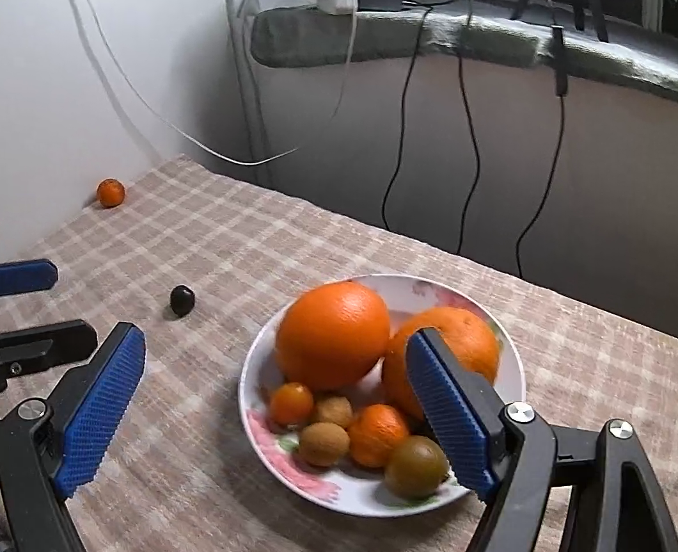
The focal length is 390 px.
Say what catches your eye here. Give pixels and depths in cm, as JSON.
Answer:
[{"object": "green-brown kiwi", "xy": [416, 465], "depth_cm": 17.9}, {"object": "floral plate", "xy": [270, 462], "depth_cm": 19.5}, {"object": "small dark fruit", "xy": [182, 299], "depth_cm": 31.3}]

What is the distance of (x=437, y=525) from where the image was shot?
0.192 metres

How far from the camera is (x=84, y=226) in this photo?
42.0 cm

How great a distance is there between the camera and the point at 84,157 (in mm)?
424

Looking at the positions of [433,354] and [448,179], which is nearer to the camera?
[433,354]

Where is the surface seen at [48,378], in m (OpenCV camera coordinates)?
(-0.232, 0.094, 0.253)

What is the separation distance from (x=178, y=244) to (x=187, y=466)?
0.245m

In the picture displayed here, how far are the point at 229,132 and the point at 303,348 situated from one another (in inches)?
20.24

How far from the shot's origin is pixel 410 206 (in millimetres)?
525

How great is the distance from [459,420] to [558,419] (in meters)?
0.207

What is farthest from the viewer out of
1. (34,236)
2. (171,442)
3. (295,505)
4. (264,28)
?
(264,28)

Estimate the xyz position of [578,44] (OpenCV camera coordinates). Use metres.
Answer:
(0.252, -0.212, 0.289)

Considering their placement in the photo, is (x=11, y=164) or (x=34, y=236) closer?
(x=11, y=164)

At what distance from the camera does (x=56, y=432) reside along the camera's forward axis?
0.062m

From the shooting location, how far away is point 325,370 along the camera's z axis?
0.730 feet

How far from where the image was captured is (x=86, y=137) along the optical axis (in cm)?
41.3

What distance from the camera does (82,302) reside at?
322mm

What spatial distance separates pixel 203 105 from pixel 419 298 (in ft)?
1.538
